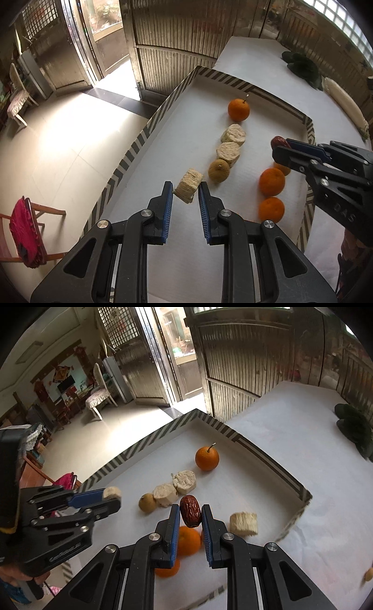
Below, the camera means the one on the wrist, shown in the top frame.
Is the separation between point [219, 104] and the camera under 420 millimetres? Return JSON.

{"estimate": true}

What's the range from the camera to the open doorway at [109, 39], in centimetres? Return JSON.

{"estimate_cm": 115.8}

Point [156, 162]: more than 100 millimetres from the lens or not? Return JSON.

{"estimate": true}

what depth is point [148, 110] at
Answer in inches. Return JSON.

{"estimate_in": 47.8}

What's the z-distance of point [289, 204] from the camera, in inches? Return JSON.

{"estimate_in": 5.8}

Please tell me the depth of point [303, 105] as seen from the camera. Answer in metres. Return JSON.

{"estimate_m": 0.235}

